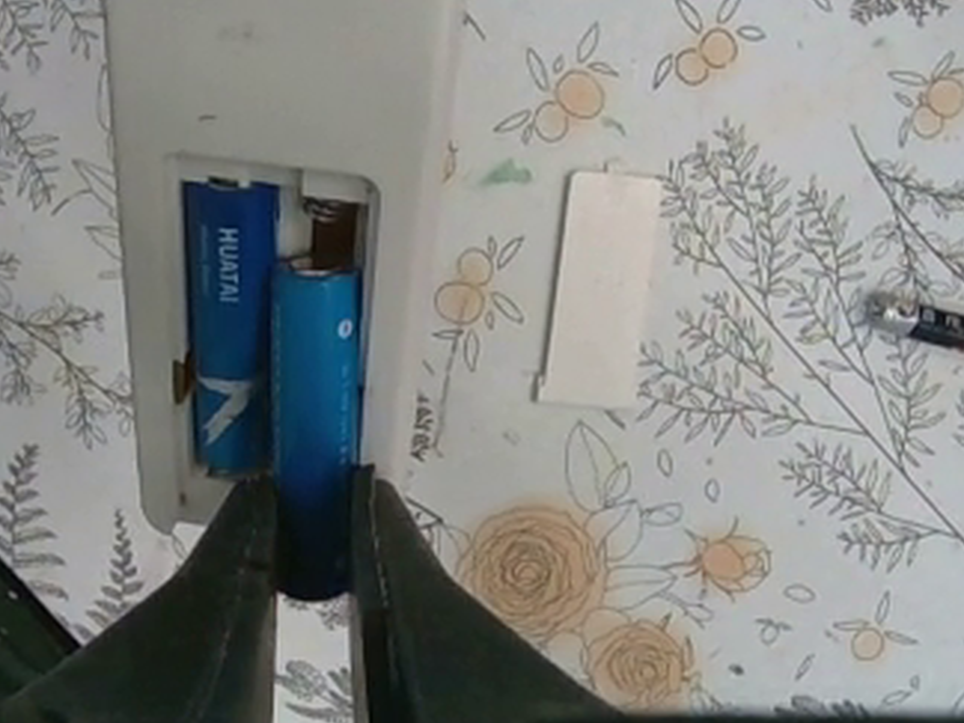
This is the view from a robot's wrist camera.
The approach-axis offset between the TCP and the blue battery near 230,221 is 13 millimeters.
